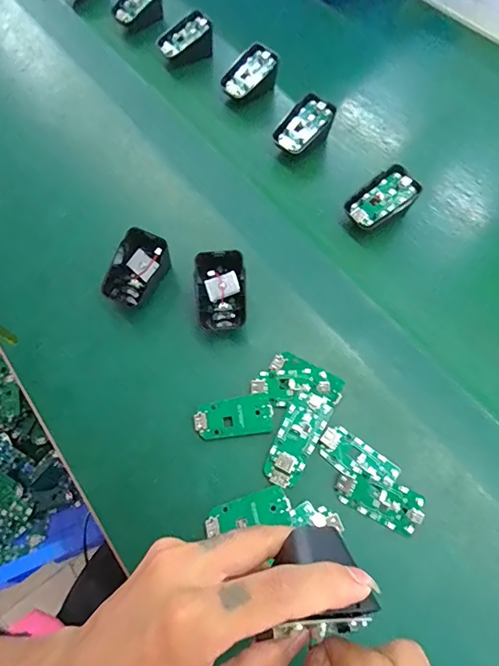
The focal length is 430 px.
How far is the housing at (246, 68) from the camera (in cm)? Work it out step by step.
Opposite edges: (272, 50), (234, 101)
True size ≈ 7.7 cm
Apparent size = √((272 - 234)² + (101 - 50)²) = 64 px
Distance from the camera = focal length × true size / apparent size = 430 × 7.7 / 64 = 51.7 cm
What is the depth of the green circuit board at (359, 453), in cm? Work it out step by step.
Opposite edges: (321, 435), (392, 486)
True size ≈ 6.9 cm
Apparent size = √((392 - 321)² + (486 - 435)²) = 87 px
Distance from the camera = focal length × true size / apparent size = 430 × 6.9 / 87 = 34.1 cm
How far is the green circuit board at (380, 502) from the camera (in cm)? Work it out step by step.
Opposite edges: (336, 481), (423, 520)
True size ≈ 7.2 cm
Apparent size = √((423 - 336)² + (520 - 481)²) = 95 px
Distance from the camera = focal length × true size / apparent size = 430 × 7.2 / 95 = 32.6 cm
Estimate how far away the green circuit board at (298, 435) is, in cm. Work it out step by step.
Opposite edges: (318, 395), (274, 485)
True size ≈ 8.0 cm
Apparent size = √((318 - 274)² + (485 - 395)²) = 100 px
Distance from the camera = focal length × true size / apparent size = 430 × 8.0 / 100 = 34.4 cm
